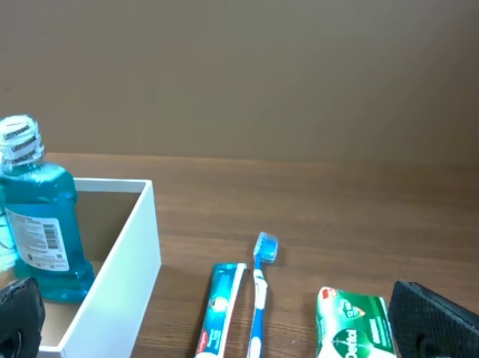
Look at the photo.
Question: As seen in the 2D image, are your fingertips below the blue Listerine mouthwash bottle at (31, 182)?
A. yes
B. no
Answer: A.

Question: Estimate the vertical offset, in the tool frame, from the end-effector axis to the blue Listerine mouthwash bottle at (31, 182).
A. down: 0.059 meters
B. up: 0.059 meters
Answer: A.

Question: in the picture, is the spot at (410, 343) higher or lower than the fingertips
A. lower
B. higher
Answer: A.

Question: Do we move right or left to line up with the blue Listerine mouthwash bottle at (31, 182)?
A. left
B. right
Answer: A.

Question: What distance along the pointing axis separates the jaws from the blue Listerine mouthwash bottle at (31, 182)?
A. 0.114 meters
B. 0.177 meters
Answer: B.

